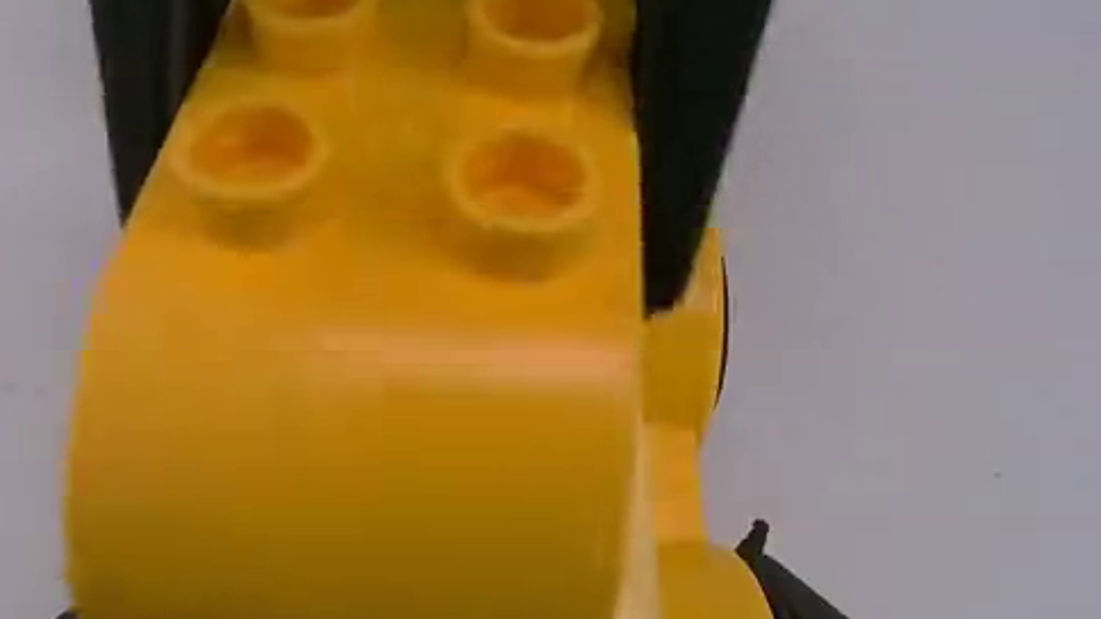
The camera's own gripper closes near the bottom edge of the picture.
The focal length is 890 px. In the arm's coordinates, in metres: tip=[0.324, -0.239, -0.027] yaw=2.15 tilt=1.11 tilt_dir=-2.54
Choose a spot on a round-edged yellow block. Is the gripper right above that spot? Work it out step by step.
Round-edged yellow block: pixel (353, 485)
Spot straight below the gripper: (442, 608)
Offset right in the image ≈ -0.003 m
Offset up in the image ≈ -0.008 m (measured parallel to the ground, though from here the point appears above the landing spot)
Image right, in the arm's axes = (cos(yaw), sin(yaw)) = (cos(2.15), sin(2.15)) = (-0.547, 0.837)
Image up, in the arm's axes = (-sin(yaw), cos(yaw)) = (-0.837, -0.547)
Move = offset right · image right + offset up · image up = -0.003 · (-0.547, 0.837) + (-0.008) · (-0.837, -0.547) = (0.008, 0.002) m
New position = tip + move = (0.324, -0.239) + (0.008, 0.002) = (0.332, -0.237) m
Length of the move = √(0.008² + 0.002²) = 0.008 m
Lined up (within 0.02 m)? 0.008 < 0.02, so yes
